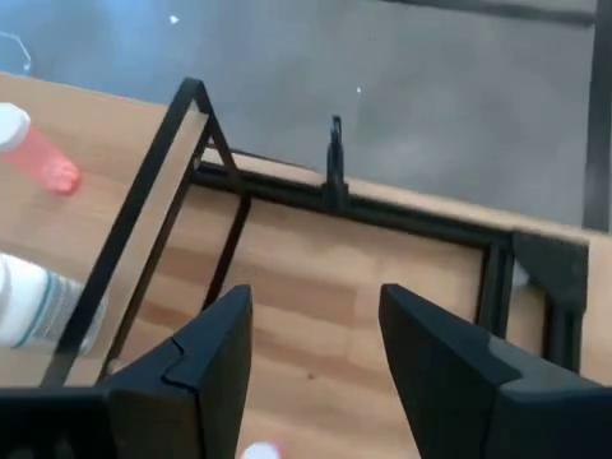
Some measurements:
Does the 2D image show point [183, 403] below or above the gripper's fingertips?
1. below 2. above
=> 1
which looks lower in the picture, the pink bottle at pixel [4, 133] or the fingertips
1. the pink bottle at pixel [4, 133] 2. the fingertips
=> 2
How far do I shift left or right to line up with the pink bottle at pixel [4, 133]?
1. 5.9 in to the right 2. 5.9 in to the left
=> 2
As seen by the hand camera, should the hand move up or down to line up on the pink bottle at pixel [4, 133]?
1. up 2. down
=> 1
